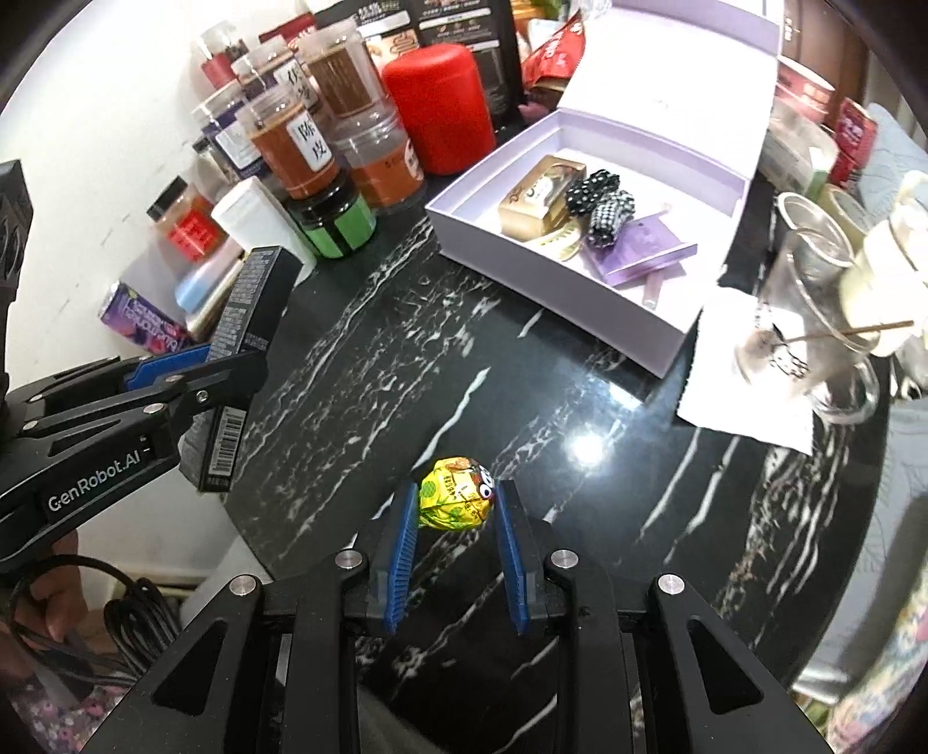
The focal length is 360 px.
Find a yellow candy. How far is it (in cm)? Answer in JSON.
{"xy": [456, 493], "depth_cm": 11.2}
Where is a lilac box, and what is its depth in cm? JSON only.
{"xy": [684, 155], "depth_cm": 23.5}
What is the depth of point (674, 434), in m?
0.21
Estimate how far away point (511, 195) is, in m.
0.27
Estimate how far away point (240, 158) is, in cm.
25.1
